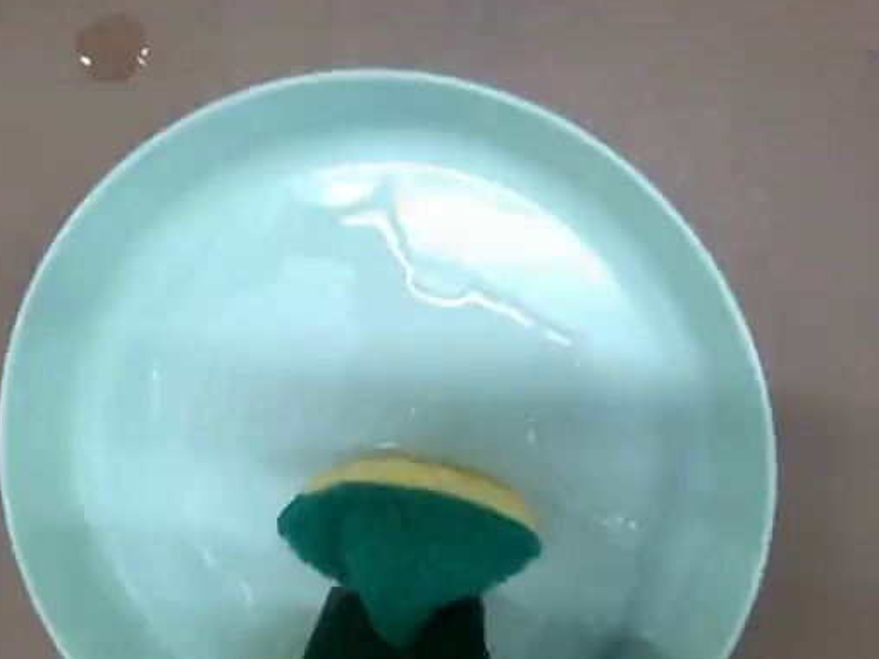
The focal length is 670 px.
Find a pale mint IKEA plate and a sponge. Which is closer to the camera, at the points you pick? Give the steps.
Pale mint IKEA plate: at (344, 265), depth: about 16.2 cm
Sponge: at (420, 535), depth: about 13.2 cm
Compare the depths: 13.2 < 16.2
Answer: sponge
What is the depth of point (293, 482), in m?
0.172
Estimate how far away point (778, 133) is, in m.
0.149
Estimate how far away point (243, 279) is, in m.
0.165
